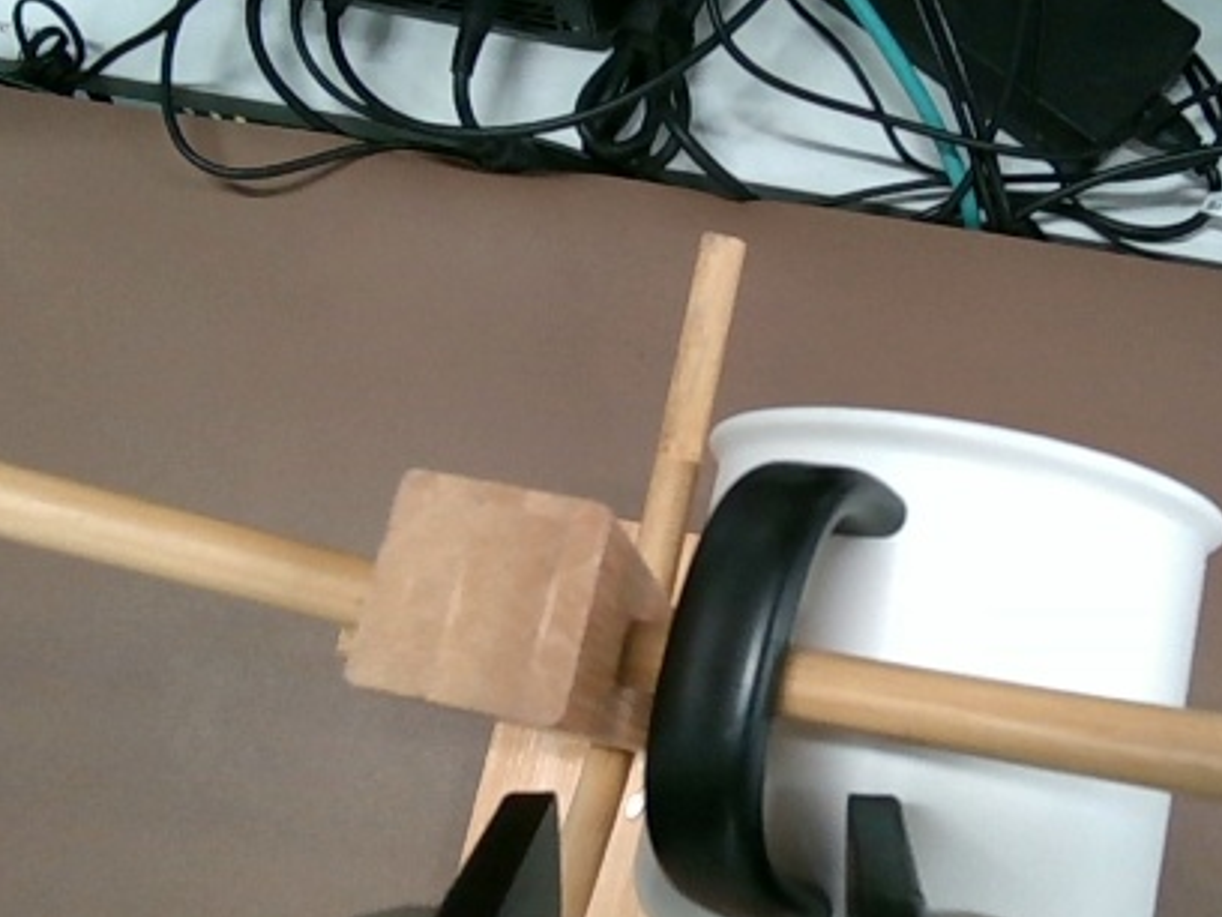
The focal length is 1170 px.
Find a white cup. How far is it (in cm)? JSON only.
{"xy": [1043, 564], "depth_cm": 17.1}
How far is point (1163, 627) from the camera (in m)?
0.179
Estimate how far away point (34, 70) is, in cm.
53.4
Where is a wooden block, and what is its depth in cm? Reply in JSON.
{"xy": [504, 603], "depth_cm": 13.1}
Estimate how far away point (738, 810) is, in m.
0.141
